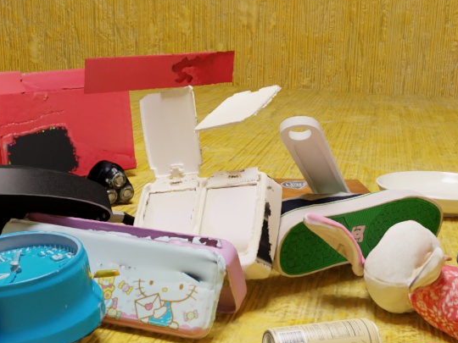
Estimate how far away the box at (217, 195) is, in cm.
71.1
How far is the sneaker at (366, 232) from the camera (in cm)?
78.9
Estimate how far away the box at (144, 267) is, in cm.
66.1
